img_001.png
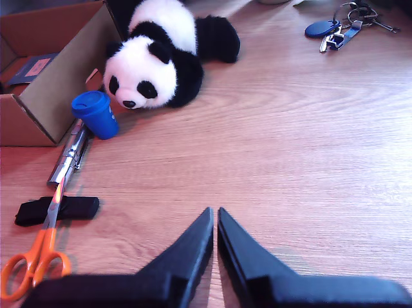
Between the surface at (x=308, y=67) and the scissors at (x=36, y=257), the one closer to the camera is the scissors at (x=36, y=257).
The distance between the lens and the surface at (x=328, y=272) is nineteen centimetres.
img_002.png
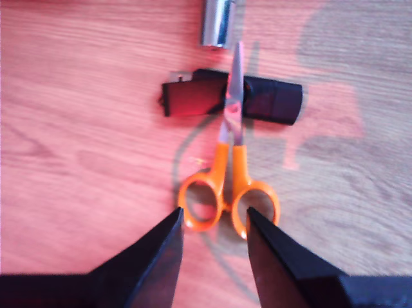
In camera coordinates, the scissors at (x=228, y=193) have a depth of sixteen centimetres.
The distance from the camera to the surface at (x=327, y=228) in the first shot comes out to twenty centimetres.
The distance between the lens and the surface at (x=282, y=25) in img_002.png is fifteen centimetres.
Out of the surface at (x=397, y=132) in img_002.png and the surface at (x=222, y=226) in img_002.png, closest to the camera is the surface at (x=397, y=132) in img_002.png.
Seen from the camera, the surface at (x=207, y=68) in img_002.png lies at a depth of sixteen centimetres.
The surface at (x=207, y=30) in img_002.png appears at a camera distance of fourteen centimetres.
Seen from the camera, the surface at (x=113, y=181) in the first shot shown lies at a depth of twenty-six centimetres.
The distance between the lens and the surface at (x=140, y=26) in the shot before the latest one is thirty centimetres.
